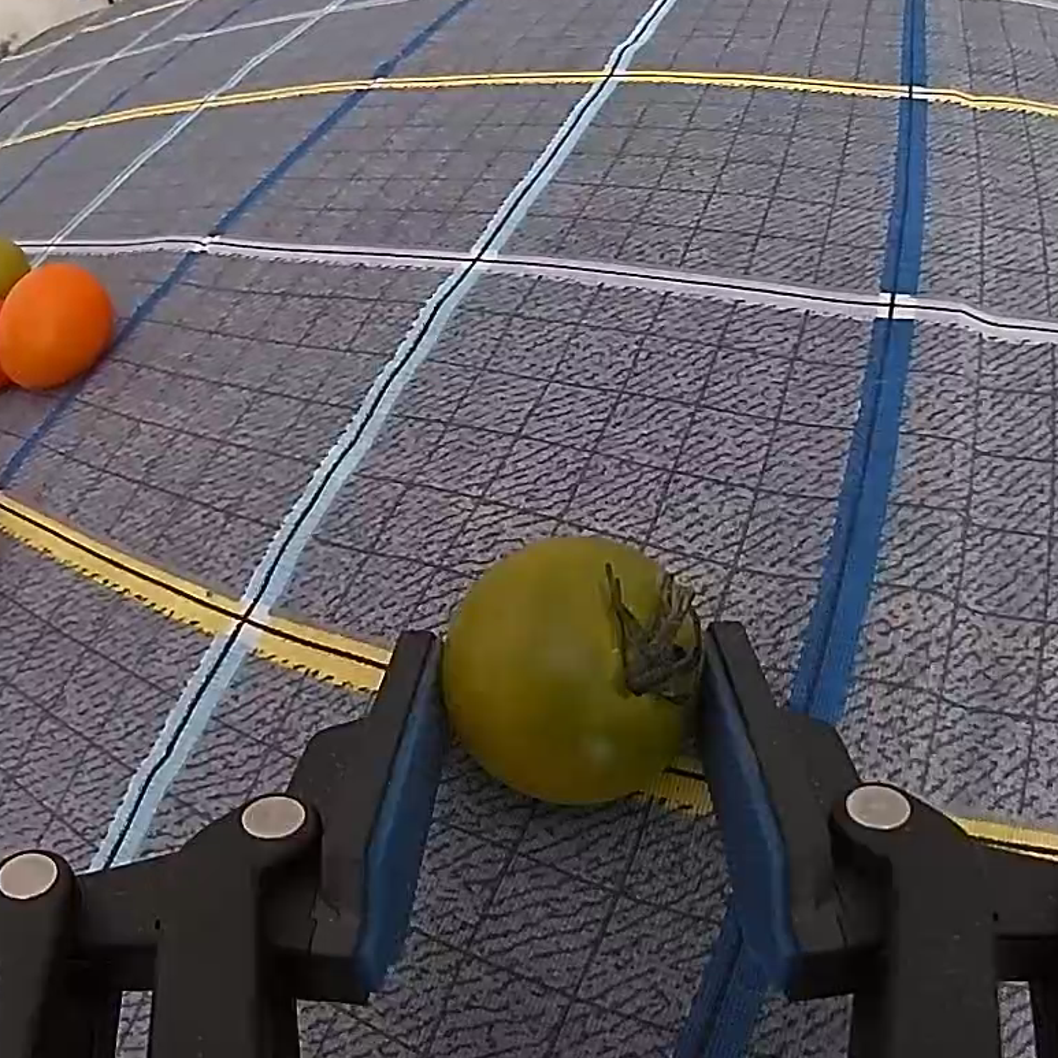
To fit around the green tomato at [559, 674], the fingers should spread 1.3 inches.
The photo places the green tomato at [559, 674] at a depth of 4.0 inches.
